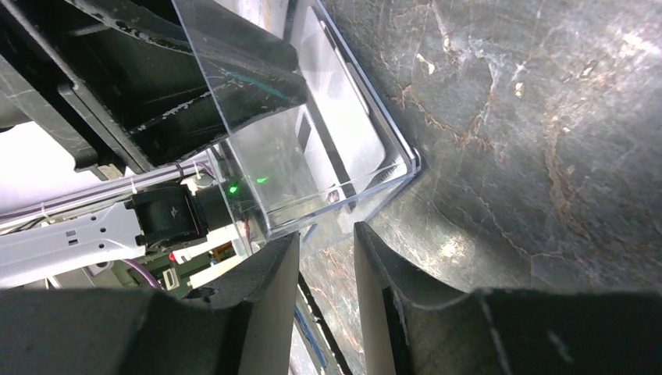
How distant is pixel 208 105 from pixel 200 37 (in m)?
0.030

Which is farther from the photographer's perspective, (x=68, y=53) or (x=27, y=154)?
(x=27, y=154)

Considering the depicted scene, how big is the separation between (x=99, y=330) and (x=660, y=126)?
0.306ft

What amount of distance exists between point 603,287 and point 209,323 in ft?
0.301

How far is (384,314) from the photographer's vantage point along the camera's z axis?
0.216 feet

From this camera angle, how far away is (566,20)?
0.233ft

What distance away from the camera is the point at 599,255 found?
0.081 meters

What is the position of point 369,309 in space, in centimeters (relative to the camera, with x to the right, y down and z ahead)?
(1.1, 3.3, 9.1)

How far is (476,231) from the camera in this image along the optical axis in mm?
114

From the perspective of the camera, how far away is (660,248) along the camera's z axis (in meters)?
0.070

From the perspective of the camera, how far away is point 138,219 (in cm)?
41.5

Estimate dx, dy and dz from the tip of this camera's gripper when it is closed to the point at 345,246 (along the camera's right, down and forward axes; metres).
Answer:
(0.012, 0.021, 0.076)

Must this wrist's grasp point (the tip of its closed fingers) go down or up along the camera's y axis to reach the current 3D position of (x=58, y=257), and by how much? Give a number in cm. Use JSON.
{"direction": "down", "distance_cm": 5.7}

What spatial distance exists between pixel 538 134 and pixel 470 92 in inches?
0.91

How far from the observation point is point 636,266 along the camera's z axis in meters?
0.074

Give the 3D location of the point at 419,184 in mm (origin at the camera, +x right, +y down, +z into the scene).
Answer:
(36, -2, 133)

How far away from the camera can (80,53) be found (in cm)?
11.8

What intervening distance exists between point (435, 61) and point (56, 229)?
1.426ft

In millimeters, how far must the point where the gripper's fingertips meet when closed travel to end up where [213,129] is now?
74

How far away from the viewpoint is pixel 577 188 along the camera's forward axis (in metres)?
0.080

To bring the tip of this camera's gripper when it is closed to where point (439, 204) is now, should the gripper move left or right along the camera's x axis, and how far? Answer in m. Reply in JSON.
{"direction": "right", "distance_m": 0.043}

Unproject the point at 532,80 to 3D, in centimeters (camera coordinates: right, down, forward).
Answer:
(4.9, -2.6, 8.2)

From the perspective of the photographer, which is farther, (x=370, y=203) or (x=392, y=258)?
(x=370, y=203)

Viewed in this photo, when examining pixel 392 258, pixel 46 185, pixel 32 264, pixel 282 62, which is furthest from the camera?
pixel 46 185

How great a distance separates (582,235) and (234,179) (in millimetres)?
457

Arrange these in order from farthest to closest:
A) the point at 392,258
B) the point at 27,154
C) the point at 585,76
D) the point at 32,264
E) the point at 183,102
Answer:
the point at 27,154
the point at 32,264
the point at 183,102
the point at 392,258
the point at 585,76

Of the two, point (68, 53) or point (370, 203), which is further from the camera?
point (370, 203)
